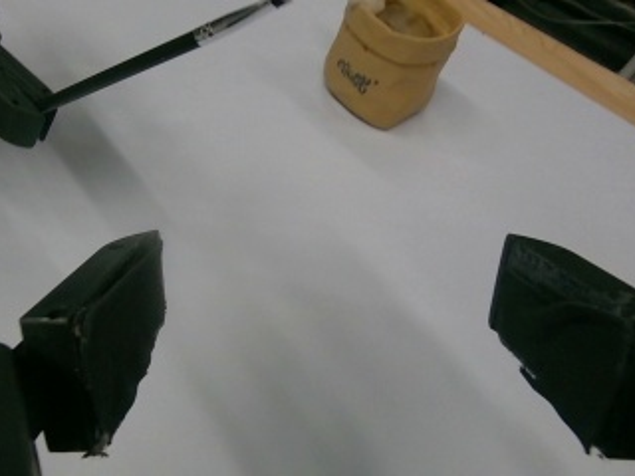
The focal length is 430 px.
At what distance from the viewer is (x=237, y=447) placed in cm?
19.8

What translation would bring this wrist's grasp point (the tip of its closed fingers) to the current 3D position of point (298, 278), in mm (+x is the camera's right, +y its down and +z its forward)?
(-11, 15, 138)

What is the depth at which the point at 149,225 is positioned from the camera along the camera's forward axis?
0.838 feet

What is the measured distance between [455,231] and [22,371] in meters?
0.264

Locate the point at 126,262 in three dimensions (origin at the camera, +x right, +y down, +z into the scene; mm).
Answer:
(-35, 5, 77)

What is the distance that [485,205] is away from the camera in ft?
0.997

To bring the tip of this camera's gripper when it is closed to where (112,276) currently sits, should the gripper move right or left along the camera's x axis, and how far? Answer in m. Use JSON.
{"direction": "left", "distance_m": 0.036}

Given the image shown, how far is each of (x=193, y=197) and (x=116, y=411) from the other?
21.5 cm

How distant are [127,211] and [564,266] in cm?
24.1

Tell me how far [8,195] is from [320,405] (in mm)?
224

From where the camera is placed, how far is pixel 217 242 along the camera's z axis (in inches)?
10.06

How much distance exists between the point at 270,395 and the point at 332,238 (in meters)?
0.101

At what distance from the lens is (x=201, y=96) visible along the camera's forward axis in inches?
12.70

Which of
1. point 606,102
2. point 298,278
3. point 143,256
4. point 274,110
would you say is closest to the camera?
point 143,256

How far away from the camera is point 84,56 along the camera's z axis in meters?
0.328

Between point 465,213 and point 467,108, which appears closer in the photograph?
point 465,213

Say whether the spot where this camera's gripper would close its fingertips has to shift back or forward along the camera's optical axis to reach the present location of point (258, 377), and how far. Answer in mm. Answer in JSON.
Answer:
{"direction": "forward", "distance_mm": 104}

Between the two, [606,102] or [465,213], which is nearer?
[465,213]

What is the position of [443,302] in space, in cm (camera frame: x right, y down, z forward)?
(7.3, 3.7, 25.6)

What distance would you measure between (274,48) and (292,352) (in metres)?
0.265

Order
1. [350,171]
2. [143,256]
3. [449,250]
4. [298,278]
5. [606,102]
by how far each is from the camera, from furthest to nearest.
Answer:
1. [606,102]
2. [350,171]
3. [449,250]
4. [298,278]
5. [143,256]

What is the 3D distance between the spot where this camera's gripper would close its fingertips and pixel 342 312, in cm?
13.6

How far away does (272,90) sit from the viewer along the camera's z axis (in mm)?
338

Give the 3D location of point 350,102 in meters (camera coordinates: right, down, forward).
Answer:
(0.024, -0.102, 0.325)

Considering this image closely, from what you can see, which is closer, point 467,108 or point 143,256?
point 143,256

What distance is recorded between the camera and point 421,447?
0.692ft

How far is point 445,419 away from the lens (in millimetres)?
220
